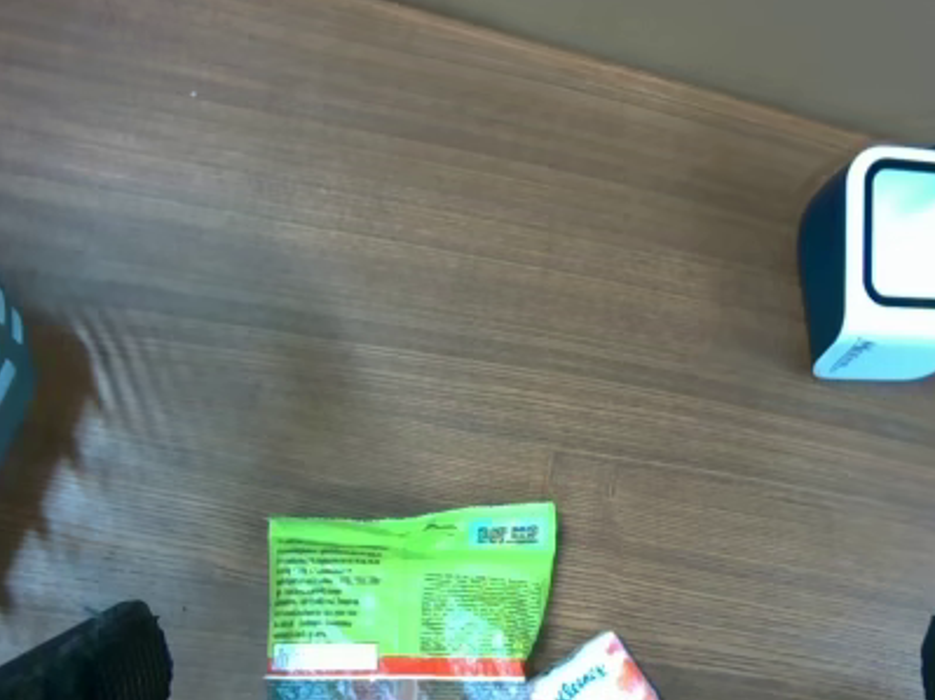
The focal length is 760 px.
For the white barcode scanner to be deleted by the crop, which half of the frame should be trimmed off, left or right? Right.
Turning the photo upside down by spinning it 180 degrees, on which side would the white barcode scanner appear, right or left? Left.
